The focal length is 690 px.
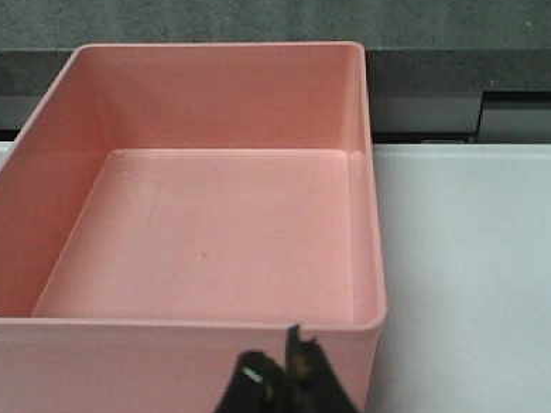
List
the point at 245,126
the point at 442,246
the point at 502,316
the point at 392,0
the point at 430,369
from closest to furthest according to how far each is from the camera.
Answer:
the point at 430,369 → the point at 502,316 → the point at 442,246 → the point at 245,126 → the point at 392,0

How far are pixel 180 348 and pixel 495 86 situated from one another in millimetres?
379

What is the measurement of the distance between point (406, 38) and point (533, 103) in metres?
0.126

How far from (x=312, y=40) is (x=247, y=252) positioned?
201mm

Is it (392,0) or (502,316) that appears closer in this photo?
(502,316)

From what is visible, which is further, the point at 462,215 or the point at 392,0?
the point at 392,0

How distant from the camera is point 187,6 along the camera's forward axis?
26.14 inches

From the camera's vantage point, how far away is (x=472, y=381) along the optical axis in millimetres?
422

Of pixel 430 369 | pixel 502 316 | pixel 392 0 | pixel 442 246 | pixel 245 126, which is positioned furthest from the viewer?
pixel 392 0

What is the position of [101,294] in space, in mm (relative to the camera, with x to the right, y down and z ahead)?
(-122, 62, 485)

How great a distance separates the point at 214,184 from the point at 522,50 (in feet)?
0.896

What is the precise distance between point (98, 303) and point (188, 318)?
2.60 inches

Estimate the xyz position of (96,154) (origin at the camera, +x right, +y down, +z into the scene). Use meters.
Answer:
(-0.154, -0.045, 0.600)

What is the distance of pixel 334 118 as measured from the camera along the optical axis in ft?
1.971

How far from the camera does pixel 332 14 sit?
0.636m

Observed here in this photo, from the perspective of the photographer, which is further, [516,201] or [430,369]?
[516,201]

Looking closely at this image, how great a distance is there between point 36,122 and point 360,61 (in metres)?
0.246

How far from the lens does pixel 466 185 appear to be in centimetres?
57.7

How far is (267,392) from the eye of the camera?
0.096m

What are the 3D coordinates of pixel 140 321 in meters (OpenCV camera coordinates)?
(-0.065, 0.055, 0.332)

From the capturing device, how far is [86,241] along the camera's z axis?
20.92 inches

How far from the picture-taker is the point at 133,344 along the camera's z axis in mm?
340

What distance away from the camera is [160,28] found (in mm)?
625
